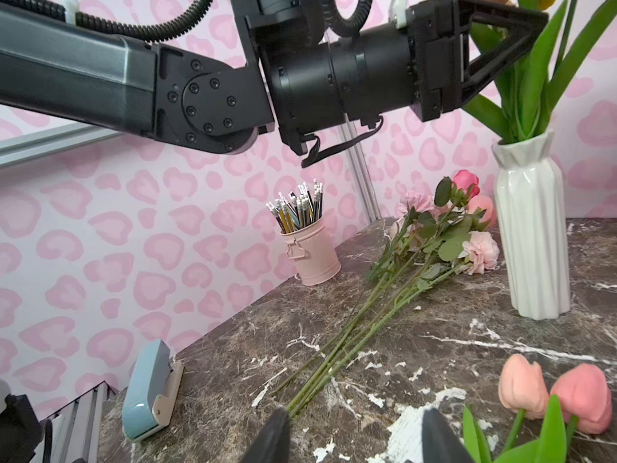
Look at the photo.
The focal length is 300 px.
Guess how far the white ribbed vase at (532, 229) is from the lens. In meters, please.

Looks like 0.290 m.

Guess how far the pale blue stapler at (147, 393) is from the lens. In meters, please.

Looks like 0.389 m.

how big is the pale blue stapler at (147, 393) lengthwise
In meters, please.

Probably 0.140 m.

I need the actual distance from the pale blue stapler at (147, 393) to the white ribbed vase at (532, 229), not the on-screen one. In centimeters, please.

Close to 49.4 cm.

